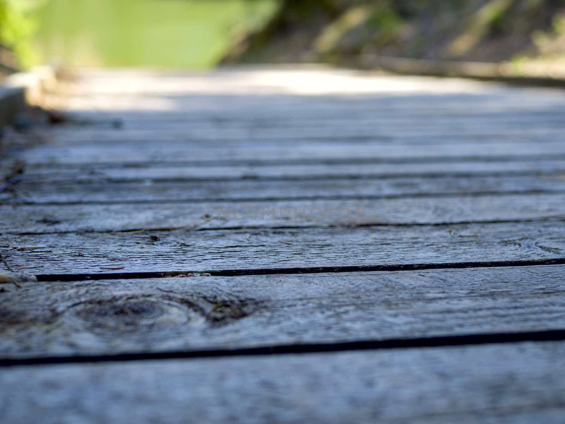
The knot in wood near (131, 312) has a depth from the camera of 46.4 cm.
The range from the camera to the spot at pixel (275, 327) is 45.6 cm.
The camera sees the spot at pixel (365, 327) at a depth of 45.6 cm.
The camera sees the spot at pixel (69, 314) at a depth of 46.1 cm.
